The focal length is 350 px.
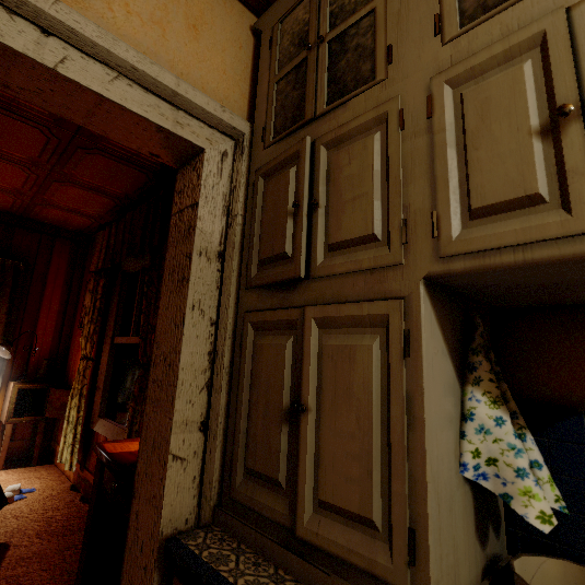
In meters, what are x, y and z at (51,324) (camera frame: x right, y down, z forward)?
(-3.16, 0.41, 4.41)

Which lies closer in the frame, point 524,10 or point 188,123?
point 524,10

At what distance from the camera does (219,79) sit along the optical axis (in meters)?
1.40

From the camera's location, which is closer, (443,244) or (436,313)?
(443,244)

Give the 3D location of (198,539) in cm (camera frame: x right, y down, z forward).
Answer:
(-28, 72, 104)

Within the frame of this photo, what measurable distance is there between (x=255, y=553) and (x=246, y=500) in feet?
0.43

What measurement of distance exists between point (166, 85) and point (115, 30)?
0.22 meters

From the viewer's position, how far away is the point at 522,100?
732 mm

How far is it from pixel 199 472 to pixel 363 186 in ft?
3.45

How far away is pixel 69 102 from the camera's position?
3.54 ft

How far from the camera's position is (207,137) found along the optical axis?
1328 millimetres

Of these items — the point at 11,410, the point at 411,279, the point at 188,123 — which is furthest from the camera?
the point at 11,410

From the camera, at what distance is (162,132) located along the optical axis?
1226mm

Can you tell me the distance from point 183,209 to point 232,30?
853 millimetres

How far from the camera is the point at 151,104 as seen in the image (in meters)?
1.17

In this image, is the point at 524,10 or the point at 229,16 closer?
the point at 524,10

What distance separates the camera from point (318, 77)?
119 centimetres

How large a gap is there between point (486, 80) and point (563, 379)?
32.2 inches

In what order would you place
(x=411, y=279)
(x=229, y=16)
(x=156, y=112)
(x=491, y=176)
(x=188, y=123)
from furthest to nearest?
(x=229, y=16) > (x=188, y=123) > (x=156, y=112) > (x=411, y=279) > (x=491, y=176)

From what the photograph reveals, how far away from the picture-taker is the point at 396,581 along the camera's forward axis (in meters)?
0.75

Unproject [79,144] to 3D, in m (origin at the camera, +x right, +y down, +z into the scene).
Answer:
(-1.72, -1.19, 2.66)

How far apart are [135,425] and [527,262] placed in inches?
100

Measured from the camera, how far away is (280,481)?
1.00m
